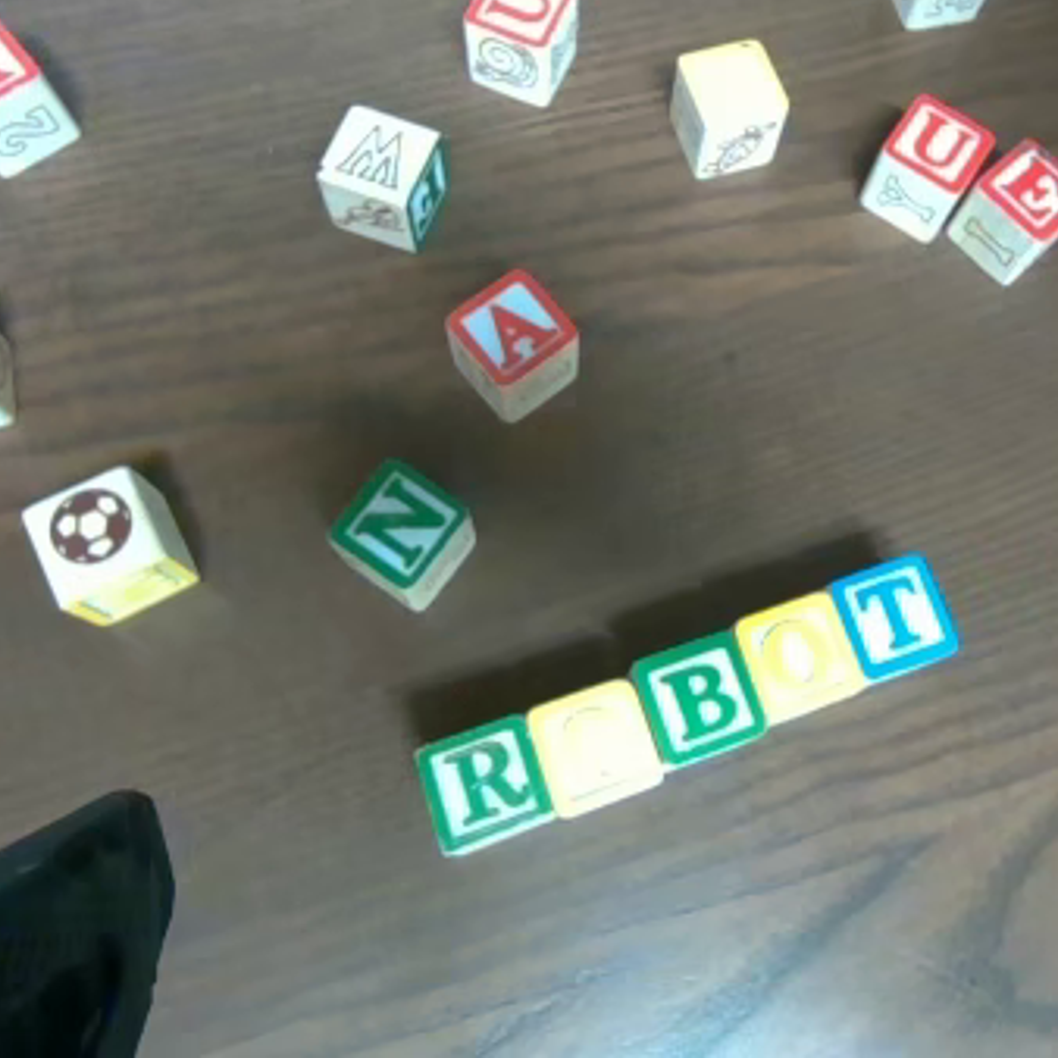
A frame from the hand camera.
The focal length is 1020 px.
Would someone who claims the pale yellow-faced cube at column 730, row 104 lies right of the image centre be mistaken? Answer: no
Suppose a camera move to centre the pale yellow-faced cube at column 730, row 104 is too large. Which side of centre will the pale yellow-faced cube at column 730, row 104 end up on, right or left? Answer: left
